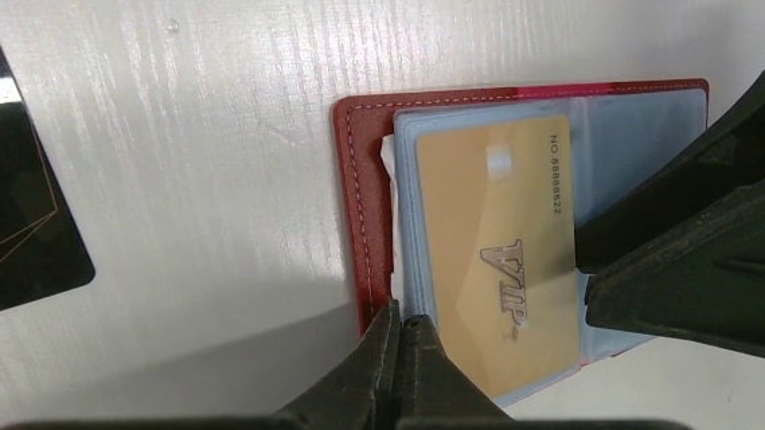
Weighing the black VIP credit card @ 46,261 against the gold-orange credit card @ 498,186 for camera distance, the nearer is the black VIP credit card.
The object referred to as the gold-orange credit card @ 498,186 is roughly 8.4 cm long.
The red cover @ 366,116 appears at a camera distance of 13.8 cm.
